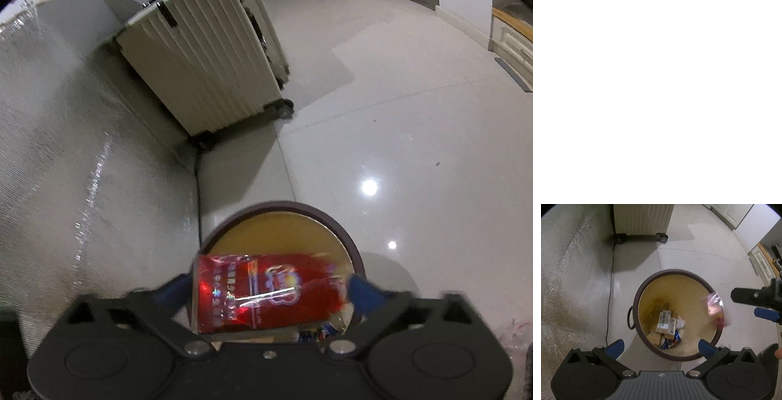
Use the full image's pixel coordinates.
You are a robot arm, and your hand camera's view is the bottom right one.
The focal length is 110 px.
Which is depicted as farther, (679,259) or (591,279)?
(679,259)

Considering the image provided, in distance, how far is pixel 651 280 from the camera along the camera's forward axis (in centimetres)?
28.0

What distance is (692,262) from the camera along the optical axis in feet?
2.200

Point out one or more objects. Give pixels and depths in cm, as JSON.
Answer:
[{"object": "crumpled white paper", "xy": [680, 323], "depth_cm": 47.0}, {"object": "grey wall", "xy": [571, 279], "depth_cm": 16.8}]

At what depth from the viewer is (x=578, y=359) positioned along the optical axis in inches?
2.87

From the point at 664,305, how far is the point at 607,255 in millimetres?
364

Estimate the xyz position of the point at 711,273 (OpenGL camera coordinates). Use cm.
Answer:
(34.6, 27.8, -67.7)

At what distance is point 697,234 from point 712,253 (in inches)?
9.88

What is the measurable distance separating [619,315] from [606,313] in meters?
0.076

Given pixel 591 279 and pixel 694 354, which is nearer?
pixel 694 354

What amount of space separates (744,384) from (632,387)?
6.2 centimetres

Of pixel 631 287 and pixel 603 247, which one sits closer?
pixel 603 247

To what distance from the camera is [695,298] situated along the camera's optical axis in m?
0.365

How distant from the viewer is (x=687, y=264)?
2.152 feet

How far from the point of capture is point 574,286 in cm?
18.4

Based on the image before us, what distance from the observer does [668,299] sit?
0.416 meters

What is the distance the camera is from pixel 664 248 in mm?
666

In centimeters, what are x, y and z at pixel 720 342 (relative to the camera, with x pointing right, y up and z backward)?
(33.0, -15.6, -54.7)
